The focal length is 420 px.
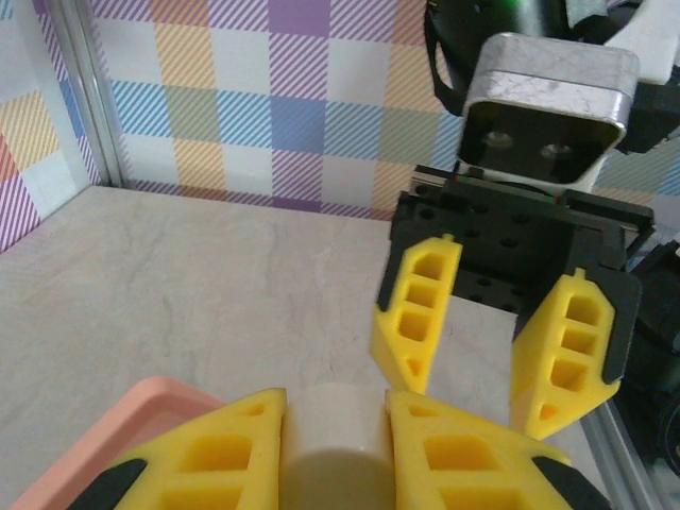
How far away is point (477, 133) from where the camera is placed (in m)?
0.13

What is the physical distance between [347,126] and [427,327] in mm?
561

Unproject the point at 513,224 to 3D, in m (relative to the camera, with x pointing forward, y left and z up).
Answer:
(0.167, -0.072, 0.013)

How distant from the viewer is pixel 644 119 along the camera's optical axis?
0.12m

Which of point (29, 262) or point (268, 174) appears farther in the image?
point (268, 174)

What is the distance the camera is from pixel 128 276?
52.9cm

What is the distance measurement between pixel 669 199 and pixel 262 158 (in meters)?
0.66

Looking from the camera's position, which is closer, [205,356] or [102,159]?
[205,356]

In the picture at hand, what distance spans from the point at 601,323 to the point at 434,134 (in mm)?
553

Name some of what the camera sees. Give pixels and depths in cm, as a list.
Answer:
- cream plastic stapler (332, 436): 7.1 cm

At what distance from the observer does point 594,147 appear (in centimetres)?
11.8

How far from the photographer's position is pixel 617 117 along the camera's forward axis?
0.350 feet

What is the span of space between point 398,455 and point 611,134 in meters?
0.10

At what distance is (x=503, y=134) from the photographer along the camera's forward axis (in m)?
0.13

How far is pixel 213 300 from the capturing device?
0.50 m

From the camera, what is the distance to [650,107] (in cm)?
11.3

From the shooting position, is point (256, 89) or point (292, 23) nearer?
point (292, 23)

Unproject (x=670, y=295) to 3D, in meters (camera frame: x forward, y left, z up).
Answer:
(0.362, -0.296, -0.035)
